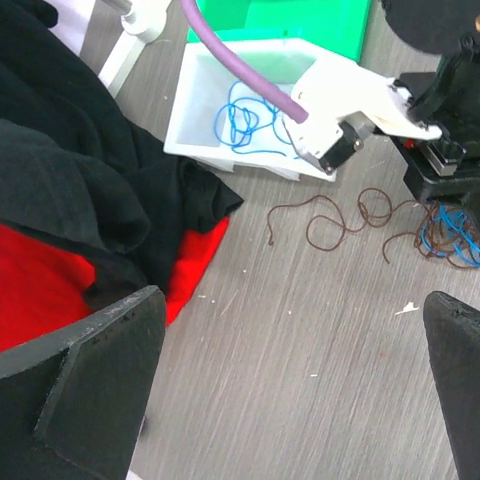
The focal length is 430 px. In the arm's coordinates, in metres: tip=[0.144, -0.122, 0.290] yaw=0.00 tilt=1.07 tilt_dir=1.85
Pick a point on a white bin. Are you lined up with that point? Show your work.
White bin: at (280, 57)
Spot straight below the gripper: (433, 296)
Gap right in the image ≈ -0.126 m
Gap up in the image ≈ 0.235 m
Image right, in the arm's axes = (cos(yaw), sin(yaw)) = (cos(0.00), sin(0.00)) = (1.000, 0.000)
Image up, in the arm's axes = (-sin(yaw), cos(yaw)) = (0.000, 1.000)
Move = gap right · image right + gap up · image up = -0.126 · (1.000, 0.000) + 0.235 · (0.000, 1.000) = (-0.126, 0.235) m
New position = tip + move = (0.144, -0.122) + (-0.126, 0.235) = (0.018, 0.113) m
Distance to move = √((-0.126)² + 0.235²) = 0.267 m
Lined up (within 0.02 m)? 0.267 ≥ 0.02, so no
